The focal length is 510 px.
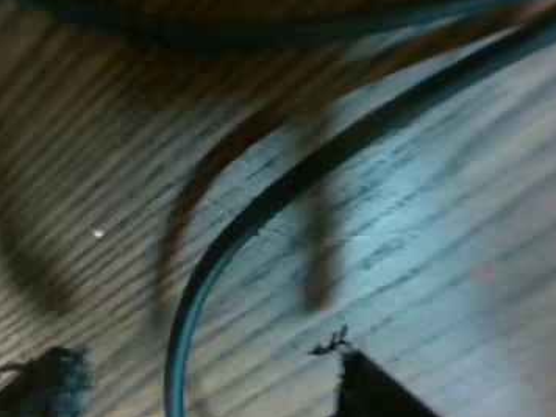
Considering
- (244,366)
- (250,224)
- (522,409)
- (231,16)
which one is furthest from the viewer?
(522,409)

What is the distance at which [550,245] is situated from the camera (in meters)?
0.10

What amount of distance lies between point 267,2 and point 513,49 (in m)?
0.04

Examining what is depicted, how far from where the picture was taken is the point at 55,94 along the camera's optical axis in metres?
0.07

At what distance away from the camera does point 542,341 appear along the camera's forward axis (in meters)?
0.12

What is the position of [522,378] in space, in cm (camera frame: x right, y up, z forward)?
(5.8, -4.1, 13.0)

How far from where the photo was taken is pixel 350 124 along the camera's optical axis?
0.08 m

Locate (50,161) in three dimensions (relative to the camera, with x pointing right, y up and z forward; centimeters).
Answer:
(-3.8, 0.8, 8.1)

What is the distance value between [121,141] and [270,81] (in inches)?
1.02

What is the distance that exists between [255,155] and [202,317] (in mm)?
41

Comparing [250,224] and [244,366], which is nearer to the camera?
[250,224]

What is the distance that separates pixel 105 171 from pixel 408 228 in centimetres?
5.6

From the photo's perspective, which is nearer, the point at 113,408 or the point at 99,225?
the point at 99,225

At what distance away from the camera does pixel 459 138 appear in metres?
0.09

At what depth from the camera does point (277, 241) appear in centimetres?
9.6

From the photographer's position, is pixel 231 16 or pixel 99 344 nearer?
pixel 231 16

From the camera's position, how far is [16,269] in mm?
94

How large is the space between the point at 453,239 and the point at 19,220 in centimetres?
8.1

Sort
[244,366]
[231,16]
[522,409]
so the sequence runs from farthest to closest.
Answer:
1. [522,409]
2. [244,366]
3. [231,16]

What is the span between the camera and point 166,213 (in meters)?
0.09

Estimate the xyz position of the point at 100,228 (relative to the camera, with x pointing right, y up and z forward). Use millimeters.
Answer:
(-33, -4, 90)

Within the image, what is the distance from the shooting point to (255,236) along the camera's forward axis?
0.313ft
